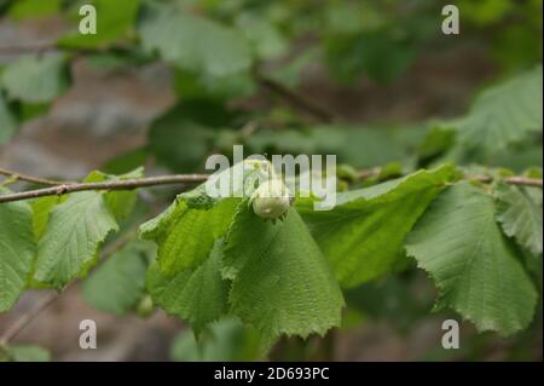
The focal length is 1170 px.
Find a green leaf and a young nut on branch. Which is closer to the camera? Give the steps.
Green leaf: at (372, 224), depth ≈ 52.4 cm
Young nut on branch: at (271, 200), depth ≈ 44.1 cm
Compare the depths: 44.1 < 52.4
Answer: young nut on branch
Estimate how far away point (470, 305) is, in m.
0.49
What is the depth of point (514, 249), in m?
0.52
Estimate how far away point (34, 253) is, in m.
0.48
